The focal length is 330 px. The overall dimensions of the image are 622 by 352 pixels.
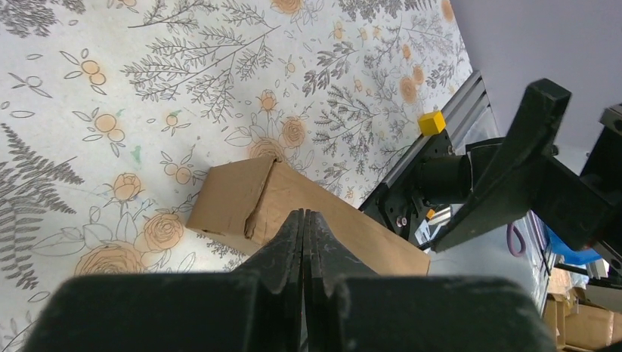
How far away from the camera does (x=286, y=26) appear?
0.320 metres

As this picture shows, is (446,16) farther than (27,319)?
Yes

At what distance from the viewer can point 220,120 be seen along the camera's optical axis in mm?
267

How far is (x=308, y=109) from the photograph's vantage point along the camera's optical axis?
1.087 feet

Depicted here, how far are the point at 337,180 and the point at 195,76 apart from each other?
17.4 centimetres

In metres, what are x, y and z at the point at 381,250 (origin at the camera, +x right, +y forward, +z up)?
(0.052, 0.242, -0.055)

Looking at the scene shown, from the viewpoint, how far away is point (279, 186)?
0.188 meters

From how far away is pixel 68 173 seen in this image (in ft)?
0.653

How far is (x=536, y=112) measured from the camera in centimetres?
17.5

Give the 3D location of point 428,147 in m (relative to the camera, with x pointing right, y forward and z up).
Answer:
(0.167, 0.459, 0.040)

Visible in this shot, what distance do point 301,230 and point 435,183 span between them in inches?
13.33

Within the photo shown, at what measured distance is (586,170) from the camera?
187 mm

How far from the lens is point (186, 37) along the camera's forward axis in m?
0.254

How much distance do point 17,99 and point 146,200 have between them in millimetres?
91

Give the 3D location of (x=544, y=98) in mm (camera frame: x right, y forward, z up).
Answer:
(123, 169, 41)

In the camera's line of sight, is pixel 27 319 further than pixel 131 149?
No

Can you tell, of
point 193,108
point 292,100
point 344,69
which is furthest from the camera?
point 344,69

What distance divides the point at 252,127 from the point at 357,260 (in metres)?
0.220

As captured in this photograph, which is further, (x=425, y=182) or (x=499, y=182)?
(x=425, y=182)

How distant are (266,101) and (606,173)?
0.247m

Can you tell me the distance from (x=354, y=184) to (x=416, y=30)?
27.9cm

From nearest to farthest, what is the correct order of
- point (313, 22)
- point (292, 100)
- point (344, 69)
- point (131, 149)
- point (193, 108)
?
point (131, 149), point (193, 108), point (292, 100), point (313, 22), point (344, 69)

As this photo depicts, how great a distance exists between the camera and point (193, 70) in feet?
0.838
